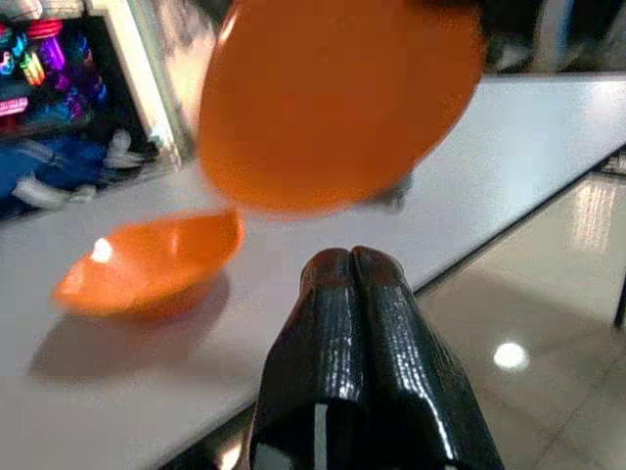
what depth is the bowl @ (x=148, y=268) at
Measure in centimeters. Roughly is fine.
Maybe 45 cm.
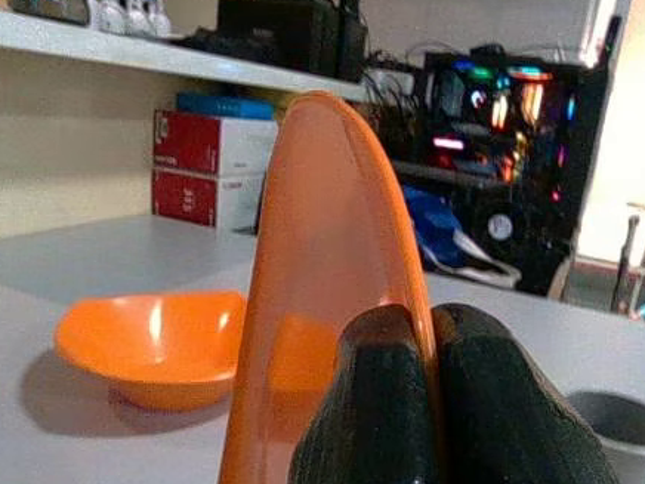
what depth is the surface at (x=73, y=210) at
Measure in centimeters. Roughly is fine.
Maybe 103 cm.
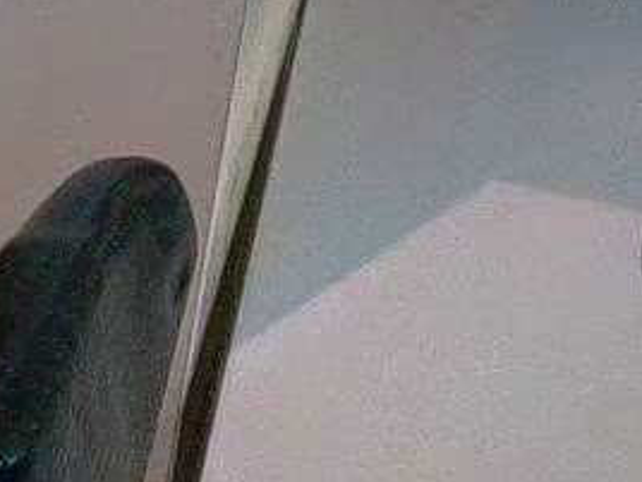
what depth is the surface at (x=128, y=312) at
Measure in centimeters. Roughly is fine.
Maybe 8 cm.
